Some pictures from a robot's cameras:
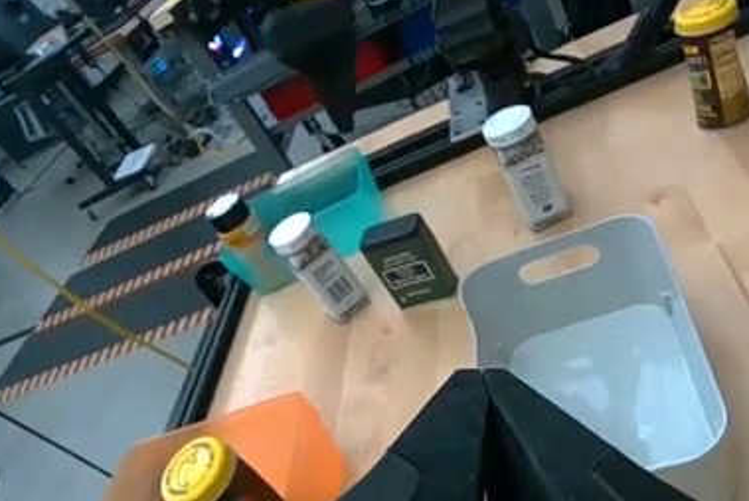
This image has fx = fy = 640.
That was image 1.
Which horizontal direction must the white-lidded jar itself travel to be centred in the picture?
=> left
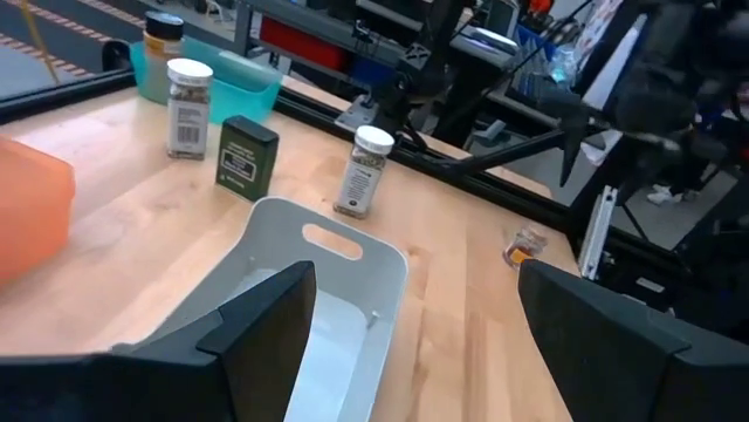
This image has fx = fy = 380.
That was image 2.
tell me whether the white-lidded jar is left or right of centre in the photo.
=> left
